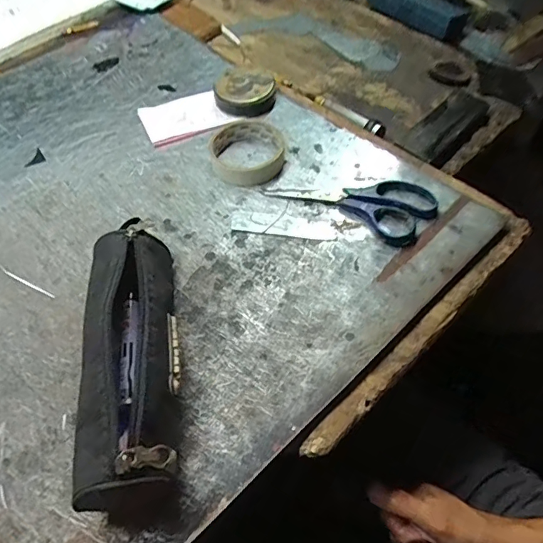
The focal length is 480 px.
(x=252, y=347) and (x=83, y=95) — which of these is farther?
(x=83, y=95)

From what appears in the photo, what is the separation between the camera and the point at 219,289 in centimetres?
45.2

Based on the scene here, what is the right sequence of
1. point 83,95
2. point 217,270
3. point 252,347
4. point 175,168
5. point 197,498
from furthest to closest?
point 83,95 → point 175,168 → point 217,270 → point 252,347 → point 197,498

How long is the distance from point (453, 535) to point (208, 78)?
0.582 meters

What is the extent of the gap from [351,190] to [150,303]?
0.808 ft

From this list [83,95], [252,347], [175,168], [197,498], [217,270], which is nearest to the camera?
[197,498]

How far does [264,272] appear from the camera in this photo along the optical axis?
1.512 feet

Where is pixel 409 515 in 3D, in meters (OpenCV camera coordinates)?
(0.123, 0.217, 0.425)

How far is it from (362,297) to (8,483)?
322mm

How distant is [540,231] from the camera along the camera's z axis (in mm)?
1127

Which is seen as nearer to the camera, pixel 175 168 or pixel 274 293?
pixel 274 293

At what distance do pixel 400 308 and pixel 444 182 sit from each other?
170 millimetres

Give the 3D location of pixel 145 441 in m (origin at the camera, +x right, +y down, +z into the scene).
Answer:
(-0.082, 0.111, 0.310)

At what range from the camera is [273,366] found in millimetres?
405

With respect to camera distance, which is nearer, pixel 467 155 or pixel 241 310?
pixel 241 310

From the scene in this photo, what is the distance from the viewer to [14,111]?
0.610 metres

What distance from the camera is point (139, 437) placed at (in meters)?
0.309

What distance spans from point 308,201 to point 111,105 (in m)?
0.306

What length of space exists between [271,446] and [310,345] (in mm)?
91

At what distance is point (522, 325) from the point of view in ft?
4.919

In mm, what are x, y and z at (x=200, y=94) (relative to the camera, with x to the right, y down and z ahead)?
(-89, -224, 604)

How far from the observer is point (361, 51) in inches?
27.38

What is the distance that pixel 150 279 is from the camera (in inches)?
15.21
